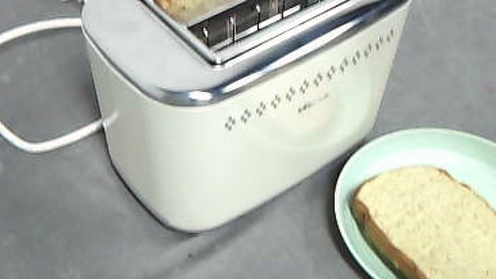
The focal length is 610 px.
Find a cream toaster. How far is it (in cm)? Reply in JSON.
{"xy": [226, 106], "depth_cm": 41.4}
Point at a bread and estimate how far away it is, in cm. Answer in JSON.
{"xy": [424, 221], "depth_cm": 52.3}
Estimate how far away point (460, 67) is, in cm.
67.8
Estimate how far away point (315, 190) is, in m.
0.575
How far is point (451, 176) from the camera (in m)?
0.574
